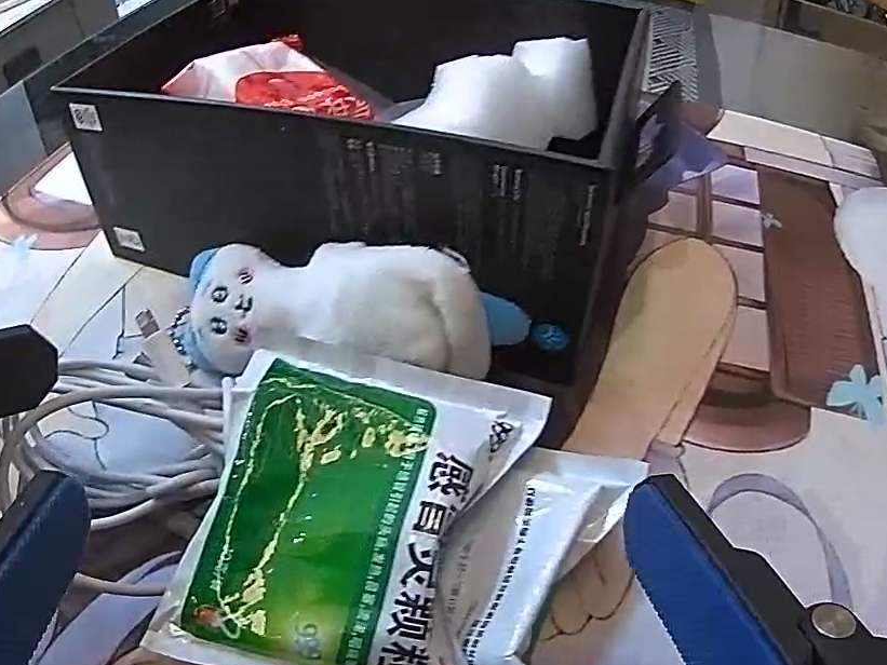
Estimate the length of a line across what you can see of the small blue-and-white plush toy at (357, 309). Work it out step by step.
Actual size ~ 9.3 cm
Opposite edges: (190, 306), (523, 312)
Apparent size = sqrt((523 - 190)**2 + (312 - 306)**2) = 333 px
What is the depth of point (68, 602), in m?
0.146
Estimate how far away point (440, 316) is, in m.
0.152
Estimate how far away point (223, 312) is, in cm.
18.2
